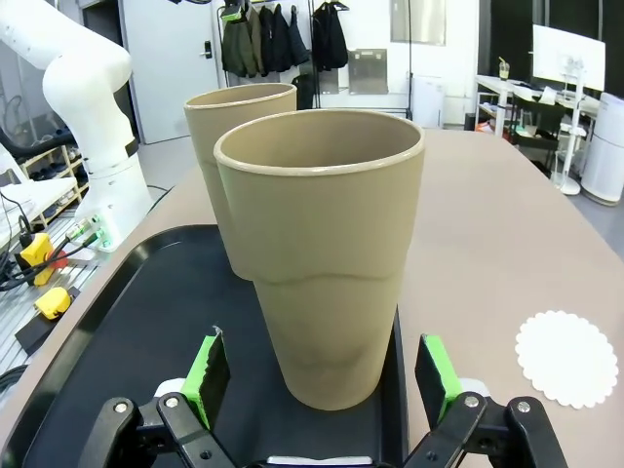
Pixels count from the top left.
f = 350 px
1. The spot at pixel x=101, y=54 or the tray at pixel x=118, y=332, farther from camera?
The spot at pixel x=101, y=54.
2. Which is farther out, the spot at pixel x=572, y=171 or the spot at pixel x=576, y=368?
The spot at pixel x=572, y=171.
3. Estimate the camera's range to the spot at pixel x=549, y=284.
27.9 centimeters.
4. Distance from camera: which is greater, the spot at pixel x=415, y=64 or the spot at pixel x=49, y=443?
The spot at pixel x=415, y=64.
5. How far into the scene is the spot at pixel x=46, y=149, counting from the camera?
54.6 centimeters.
